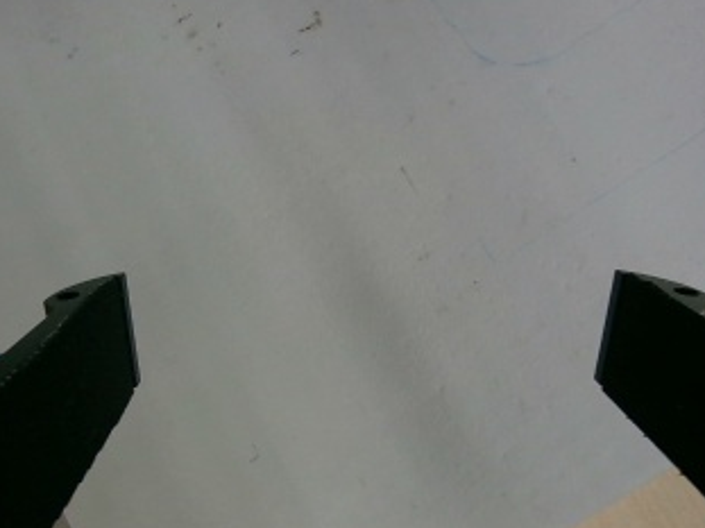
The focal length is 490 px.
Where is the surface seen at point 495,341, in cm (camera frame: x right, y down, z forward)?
(6.9, 3.8, 24.8)

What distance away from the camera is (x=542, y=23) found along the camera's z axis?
26.1 cm

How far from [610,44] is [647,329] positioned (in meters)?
0.226

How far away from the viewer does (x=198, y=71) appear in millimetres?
258

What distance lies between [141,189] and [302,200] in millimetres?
86

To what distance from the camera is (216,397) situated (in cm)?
24.4

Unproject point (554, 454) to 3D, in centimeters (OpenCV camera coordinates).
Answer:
(9.6, 9.1, 24.4)

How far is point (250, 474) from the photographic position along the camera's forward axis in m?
0.242

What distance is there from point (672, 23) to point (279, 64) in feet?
0.658

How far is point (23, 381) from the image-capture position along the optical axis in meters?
0.062

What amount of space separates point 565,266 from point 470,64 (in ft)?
0.372

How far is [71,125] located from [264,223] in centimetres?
12.0

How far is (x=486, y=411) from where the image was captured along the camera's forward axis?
0.245 metres

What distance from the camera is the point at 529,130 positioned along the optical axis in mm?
256

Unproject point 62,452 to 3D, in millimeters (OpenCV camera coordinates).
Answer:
(-44, 28, 71)

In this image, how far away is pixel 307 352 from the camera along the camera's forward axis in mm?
247

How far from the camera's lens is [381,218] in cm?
25.2

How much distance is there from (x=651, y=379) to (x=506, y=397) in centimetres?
16.5
